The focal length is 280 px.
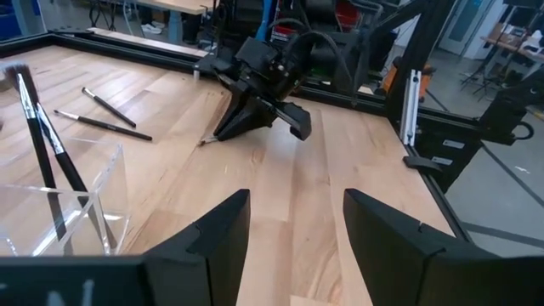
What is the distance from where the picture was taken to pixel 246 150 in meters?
0.384

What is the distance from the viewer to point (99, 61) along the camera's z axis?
0.537 metres

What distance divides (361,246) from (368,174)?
323 mm

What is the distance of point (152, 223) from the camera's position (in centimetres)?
25.5

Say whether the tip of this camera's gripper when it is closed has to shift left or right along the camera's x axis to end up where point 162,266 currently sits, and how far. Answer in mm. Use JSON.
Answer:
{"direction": "left", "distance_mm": 27}

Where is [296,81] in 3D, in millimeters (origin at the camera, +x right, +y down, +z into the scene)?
(31, -104, 385)

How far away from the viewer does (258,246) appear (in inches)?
10.18

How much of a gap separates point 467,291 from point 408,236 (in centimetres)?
1.9

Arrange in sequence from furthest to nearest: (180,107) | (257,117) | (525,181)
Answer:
(525,181), (180,107), (257,117)

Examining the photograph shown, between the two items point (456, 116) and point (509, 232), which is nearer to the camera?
point (456, 116)

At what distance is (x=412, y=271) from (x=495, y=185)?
8.566 feet

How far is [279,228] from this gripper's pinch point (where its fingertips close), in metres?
0.180

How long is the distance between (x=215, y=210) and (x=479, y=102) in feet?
13.807

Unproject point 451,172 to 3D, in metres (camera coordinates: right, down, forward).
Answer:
(0.406, 0.038, 0.626)

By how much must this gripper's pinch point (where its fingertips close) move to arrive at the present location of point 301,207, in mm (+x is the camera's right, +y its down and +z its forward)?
(21, 40, 203)

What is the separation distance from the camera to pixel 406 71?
538 millimetres

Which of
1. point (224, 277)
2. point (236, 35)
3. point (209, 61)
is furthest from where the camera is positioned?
point (209, 61)

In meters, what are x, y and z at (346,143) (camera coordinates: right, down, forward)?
(0.120, -0.021, 0.459)

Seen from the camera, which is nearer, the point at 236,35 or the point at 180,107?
the point at 180,107

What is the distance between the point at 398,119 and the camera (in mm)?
562

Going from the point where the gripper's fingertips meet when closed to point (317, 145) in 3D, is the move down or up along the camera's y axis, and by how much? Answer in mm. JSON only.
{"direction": "up", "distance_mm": 34}

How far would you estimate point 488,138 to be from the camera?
0.589m

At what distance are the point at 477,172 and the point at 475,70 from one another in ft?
8.619

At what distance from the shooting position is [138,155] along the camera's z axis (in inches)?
13.00

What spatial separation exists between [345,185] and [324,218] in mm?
75

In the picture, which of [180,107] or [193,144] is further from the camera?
[180,107]

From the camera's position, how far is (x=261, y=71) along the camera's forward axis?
1.142ft
